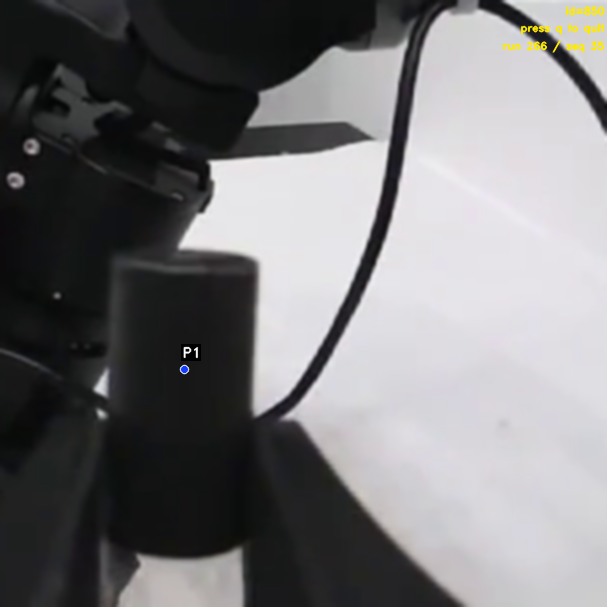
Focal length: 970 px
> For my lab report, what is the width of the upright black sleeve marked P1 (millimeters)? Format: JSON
{"value_mm": 17}
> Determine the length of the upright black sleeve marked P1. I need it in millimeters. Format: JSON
{"value_mm": 35}
